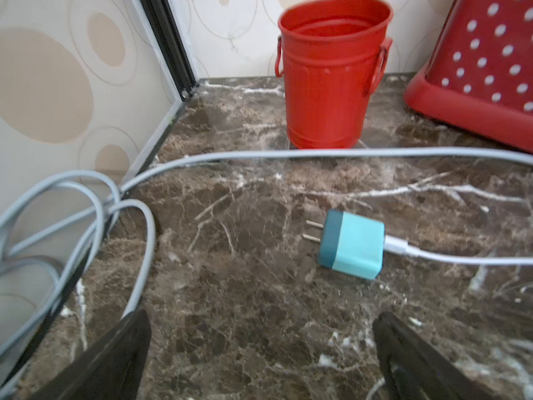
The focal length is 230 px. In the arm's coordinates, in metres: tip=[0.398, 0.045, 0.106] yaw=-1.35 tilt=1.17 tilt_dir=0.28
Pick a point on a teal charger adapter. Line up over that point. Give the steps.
Teal charger adapter: at (353, 234)
Going straight down, the gripper lands at: (277, 355)
Gap right in the picture ~ 0.065 m
Gap up in the picture ~ 0.070 m
Picture right, in the arm's axes = (cos(yaw), sin(yaw)) = (cos(-1.35), sin(-1.35)) = (0.219, -0.976)
Picture up, in the arm's axes = (-sin(yaw), cos(yaw)) = (0.976, 0.219)
Move = gap right * picture right + gap up * picture up = 0.065 * (0.219, -0.976) + 0.070 * (0.976, 0.219) = (0.083, -0.048) m
New position = tip + move = (0.398, 0.045) + (0.083, -0.048) = (0.481, -0.003) m
Distance to move = sqrt(0.083**2 + (-0.048)**2) = 0.096 m
Lined up already (within 0.02 m)? 0.096 >= 0.02, so no
